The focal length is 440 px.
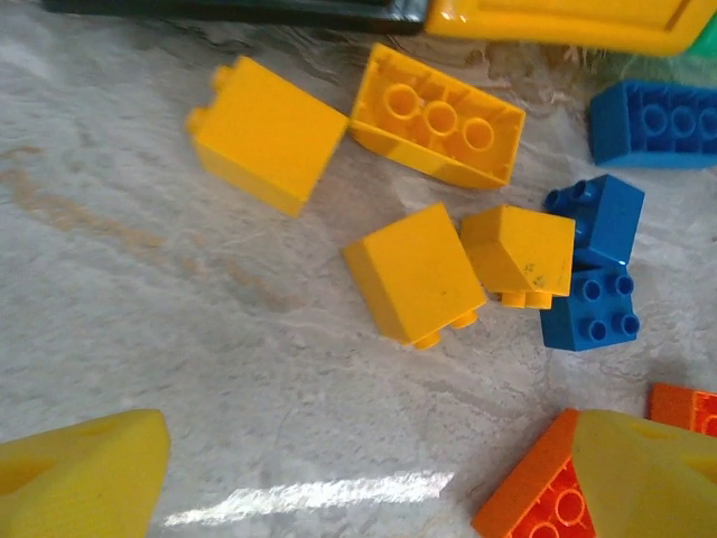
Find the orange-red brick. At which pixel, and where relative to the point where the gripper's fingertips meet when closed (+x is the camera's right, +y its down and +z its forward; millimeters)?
(538, 498), offset (63, 49, 68)

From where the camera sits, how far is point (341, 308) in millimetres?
169

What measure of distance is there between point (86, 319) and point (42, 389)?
2.6 cm

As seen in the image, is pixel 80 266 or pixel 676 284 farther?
pixel 676 284

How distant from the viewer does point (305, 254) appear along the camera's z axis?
16.7 centimetres

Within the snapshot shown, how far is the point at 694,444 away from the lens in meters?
0.072

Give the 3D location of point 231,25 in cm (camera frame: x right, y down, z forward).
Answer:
(-5.1, -9.3, 16.6)

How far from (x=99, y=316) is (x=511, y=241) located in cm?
14.4

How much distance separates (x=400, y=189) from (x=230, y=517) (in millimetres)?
137

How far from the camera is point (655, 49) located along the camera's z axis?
7.17 inches

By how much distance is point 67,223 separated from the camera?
14.7 centimetres

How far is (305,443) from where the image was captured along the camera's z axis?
0.162 m

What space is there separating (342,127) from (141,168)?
0.073m

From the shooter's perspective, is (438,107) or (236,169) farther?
(438,107)

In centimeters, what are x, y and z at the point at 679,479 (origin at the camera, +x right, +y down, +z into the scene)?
(4.6, 3.0, 6.3)

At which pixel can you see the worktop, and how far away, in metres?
(168, 314), 0.153 metres

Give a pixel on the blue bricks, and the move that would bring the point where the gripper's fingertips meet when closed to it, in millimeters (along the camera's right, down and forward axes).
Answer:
(594, 259), offset (89, -39, 79)

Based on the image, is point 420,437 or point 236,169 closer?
point 236,169

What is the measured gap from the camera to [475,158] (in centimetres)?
16.7

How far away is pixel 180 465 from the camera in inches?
5.95

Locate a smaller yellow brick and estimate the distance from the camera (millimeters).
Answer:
[521, 252], 156 millimeters
